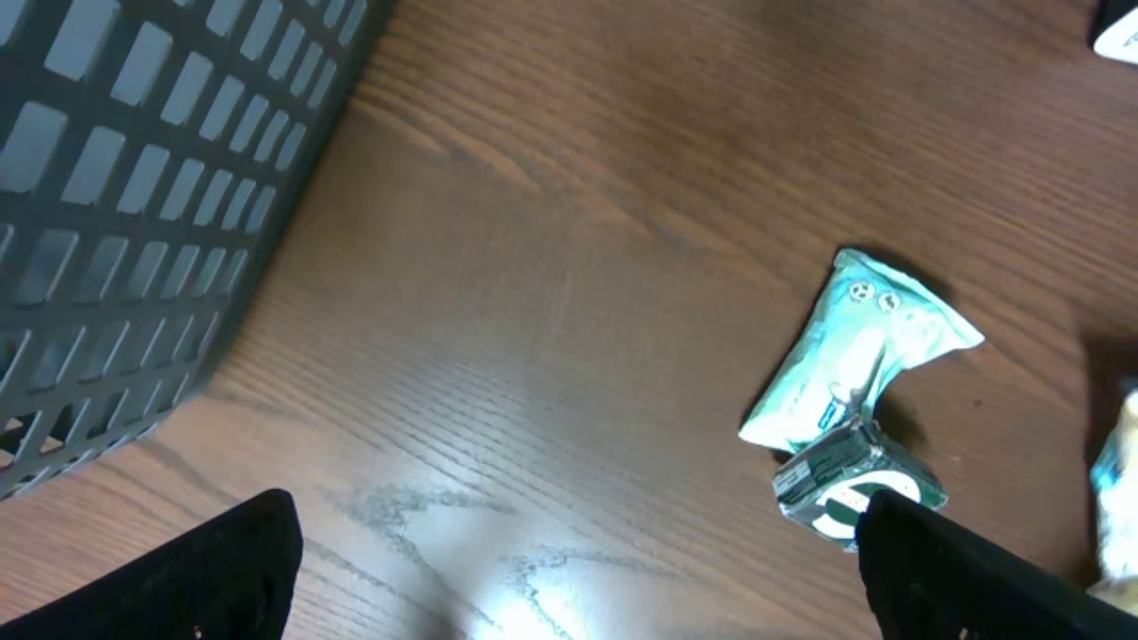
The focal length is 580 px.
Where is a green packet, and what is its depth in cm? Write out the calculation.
Position in the image: (856, 463)
Edge pixels: (807, 525), (908, 452)
Span in the image = √((908 - 807)² + (525 - 452)²) = 125 px
Actual span ≈ 6.4 cm
Depth = focal length × actual span / span in the image = 580 × 6.4 / 125 = 29.7 cm
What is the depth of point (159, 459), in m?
0.346
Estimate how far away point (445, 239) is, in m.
0.341
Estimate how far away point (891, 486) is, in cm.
29.0
